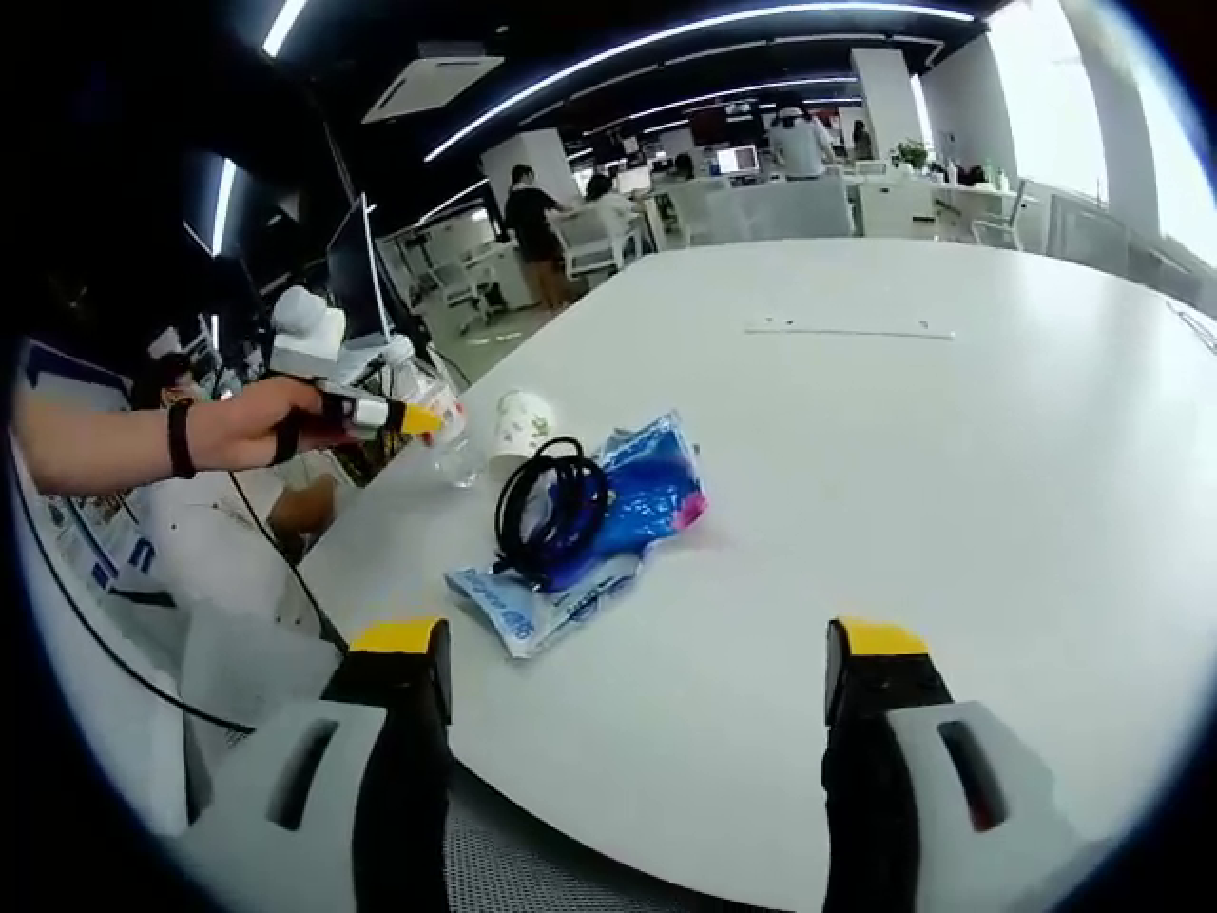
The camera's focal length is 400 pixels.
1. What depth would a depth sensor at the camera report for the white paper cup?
38.2 centimeters.
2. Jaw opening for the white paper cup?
5.1 centimeters.
